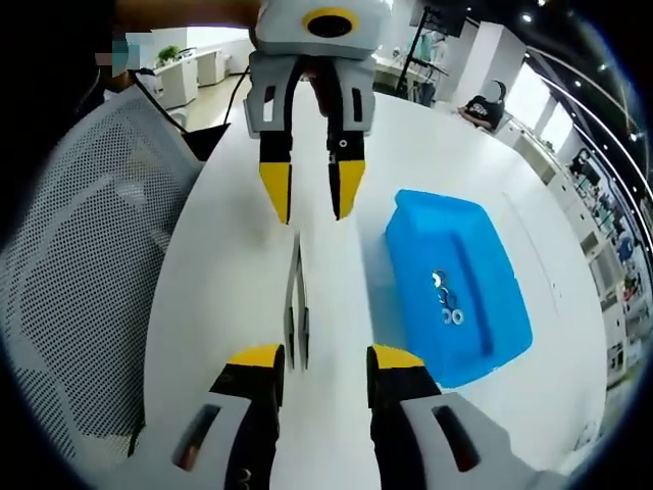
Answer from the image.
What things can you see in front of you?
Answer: Tweezers, a blue tray with small metal rings, a white table, a mesh chair, another gripper
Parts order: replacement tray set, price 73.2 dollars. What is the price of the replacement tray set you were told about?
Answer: The replacement tray set costs 73.2 dollars.
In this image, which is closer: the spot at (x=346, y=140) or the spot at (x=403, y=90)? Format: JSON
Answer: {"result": "spot at (x=346, y=140)"}
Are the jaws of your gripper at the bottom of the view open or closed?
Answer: Open, with nothing held
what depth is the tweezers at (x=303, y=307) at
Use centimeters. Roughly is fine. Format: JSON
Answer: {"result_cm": 17}
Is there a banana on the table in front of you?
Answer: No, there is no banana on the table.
